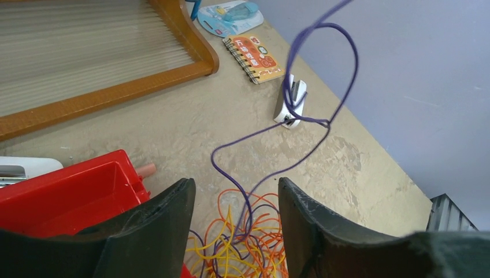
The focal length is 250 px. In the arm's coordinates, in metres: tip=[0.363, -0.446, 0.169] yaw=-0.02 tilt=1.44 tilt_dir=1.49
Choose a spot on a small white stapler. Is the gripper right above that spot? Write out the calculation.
Small white stapler: at (283, 115)
Going straight down, the gripper lands at: (181, 238)
Error right in the picture: about 0.125 m
Error up in the picture: about 0.189 m
Picture right, in the arm's axes = (cos(yaw), sin(yaw)) = (cos(-0.02), sin(-0.02)) = (1.000, -0.020)
Picture up, in the arm's axes = (-sin(yaw), cos(yaw)) = (0.020, 1.000)
Move = error right * picture right + error up * picture up = 0.125 * (1.000, -0.020) + 0.189 * (0.020, 1.000) = (0.129, 0.186) m
Target = tip + move = (0.363, -0.446) + (0.129, 0.186) = (0.492, -0.260) m
Distance to move = sqrt(0.129^2 + 0.186^2) = 0.226 m
Lined up (within 0.02 m)? 0.226 >= 0.02, so no
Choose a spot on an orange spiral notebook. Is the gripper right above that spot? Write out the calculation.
Orange spiral notebook: at (251, 53)
Going straight down, the gripper lands at: (181, 238)
Error right in the picture: about 0.072 m
Error up in the picture: about 0.315 m
Picture right, in the arm's axes = (cos(yaw), sin(yaw)) = (cos(-0.02), sin(-0.02)) = (1.000, -0.020)
Picture up, in the arm's axes = (-sin(yaw), cos(yaw)) = (0.020, 1.000)
Move = error right * picture right + error up * picture up = 0.072 * (1.000, -0.020) + 0.315 * (0.020, 1.000) = (0.078, 0.314) m
Target = tip + move = (0.363, -0.446) + (0.078, 0.314) = (0.441, -0.132) m
Distance to move = sqrt(0.078^2 + 0.314^2) = 0.324 m
Lined up (within 0.02 m)? 0.324 >= 0.02, so no
